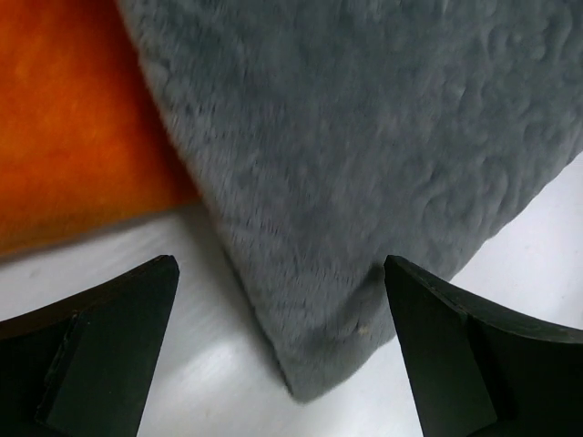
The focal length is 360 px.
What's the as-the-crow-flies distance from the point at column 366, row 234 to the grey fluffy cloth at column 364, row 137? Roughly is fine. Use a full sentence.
The estimated distance from the grey fluffy cloth at column 364, row 137 to the point at column 366, row 234 is 0.04 m.
